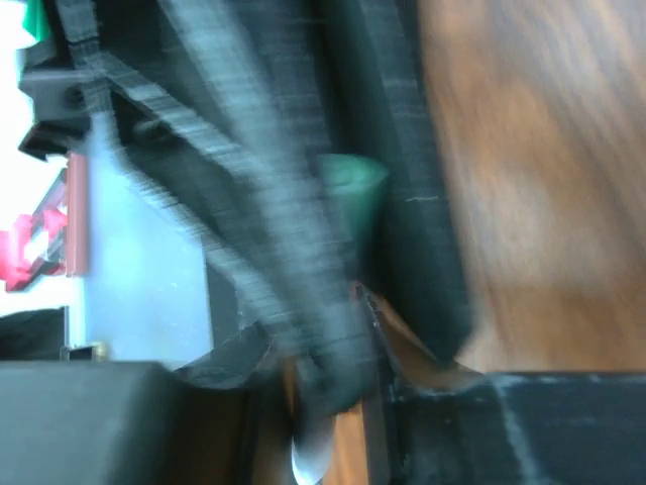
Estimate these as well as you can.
Q1. How do the point at (575,309) and the point at (179,323) compare, which is closer to the camera?
A1. the point at (575,309)

Q2. For my depth test, please say which of the point at (614,165) and the point at (107,292) is the farther object.
A2. the point at (107,292)

Q3. How much distance lies between the point at (176,163) and the point at (575,309), point to point?
A3. 178 millimetres

Q4. What's the distance from my viewpoint to the point at (616,123)?
A4. 171 millimetres

Q5. Give me the depth of the point at (100,282).
A5. 587 millimetres

Q6. The point at (176,163) — depth?
A6. 85 millimetres

Q7. Please give distance of the point at (179,323) from the point at (100,282).
A7. 253 millimetres

